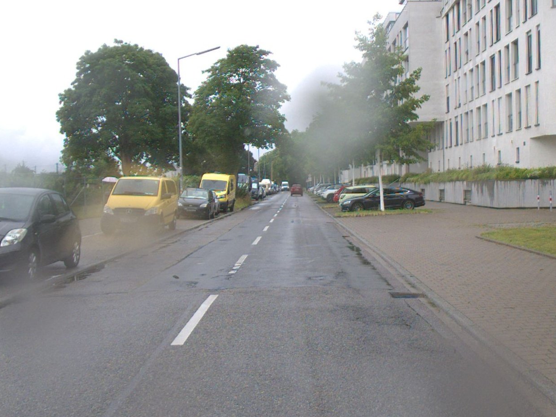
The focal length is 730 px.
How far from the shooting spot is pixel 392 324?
7.94 metres

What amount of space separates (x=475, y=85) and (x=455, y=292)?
1802 inches

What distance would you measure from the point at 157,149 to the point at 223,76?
1664 cm

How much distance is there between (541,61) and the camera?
126 ft

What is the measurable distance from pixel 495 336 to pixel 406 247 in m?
9.45

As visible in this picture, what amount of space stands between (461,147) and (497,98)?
34.7 feet

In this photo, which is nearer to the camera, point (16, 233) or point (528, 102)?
point (16, 233)

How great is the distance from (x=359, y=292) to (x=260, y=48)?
2180 inches

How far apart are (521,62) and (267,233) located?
25892 mm

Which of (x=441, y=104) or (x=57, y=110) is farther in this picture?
(x=57, y=110)

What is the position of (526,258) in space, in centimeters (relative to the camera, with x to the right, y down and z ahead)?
(455, 88, 1311)

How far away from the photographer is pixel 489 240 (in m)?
17.1

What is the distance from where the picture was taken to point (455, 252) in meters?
14.8

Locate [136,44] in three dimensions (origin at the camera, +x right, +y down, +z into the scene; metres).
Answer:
(-14.60, -16.21, 75.87)

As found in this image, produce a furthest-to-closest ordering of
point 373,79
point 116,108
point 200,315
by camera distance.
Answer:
point 116,108, point 373,79, point 200,315

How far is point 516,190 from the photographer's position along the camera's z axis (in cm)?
3618

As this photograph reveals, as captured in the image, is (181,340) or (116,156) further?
(116,156)

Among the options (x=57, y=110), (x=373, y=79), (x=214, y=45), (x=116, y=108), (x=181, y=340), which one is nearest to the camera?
(x=181, y=340)

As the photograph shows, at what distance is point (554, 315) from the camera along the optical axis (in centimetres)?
784

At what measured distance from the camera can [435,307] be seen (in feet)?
29.1

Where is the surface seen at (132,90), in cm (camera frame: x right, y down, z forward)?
(-1503, -1169, 7615)

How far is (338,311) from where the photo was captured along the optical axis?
338 inches

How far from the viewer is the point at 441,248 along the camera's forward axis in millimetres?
16019
